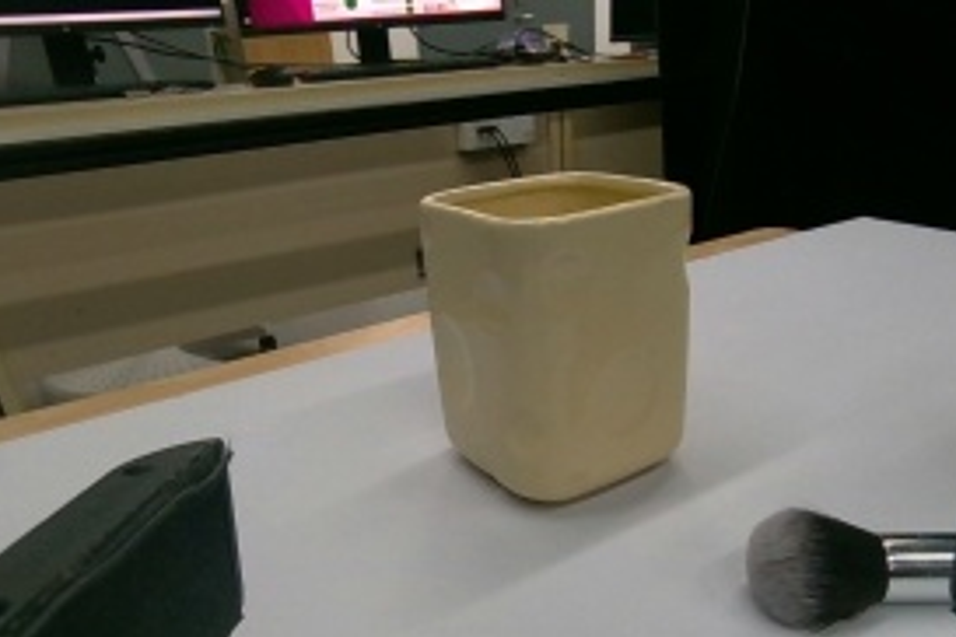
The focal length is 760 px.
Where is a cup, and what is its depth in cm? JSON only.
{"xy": [562, 330], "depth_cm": 25.6}
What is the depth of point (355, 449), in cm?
34.6
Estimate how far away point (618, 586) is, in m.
0.248
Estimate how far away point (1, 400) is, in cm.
126.8
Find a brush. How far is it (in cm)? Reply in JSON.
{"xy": [821, 565], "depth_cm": 21.9}
